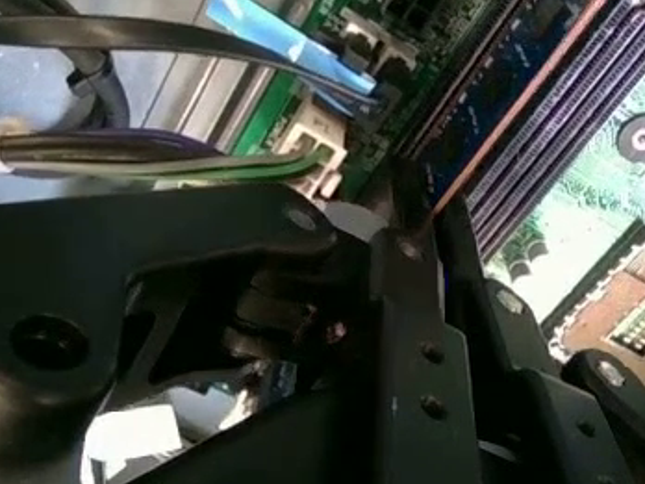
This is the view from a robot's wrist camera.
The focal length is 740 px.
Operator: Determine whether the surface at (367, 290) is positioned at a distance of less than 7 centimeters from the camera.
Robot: no
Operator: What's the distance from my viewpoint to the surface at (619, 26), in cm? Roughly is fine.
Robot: 15 centimeters
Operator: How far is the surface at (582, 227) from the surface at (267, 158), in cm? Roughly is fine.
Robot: 9 centimeters
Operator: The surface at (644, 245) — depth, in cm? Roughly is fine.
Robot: 18 centimeters
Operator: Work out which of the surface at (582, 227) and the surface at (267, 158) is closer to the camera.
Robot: the surface at (267, 158)
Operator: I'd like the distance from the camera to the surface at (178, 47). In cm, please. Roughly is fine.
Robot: 13 centimeters
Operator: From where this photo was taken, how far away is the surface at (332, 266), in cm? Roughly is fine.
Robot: 11 centimeters
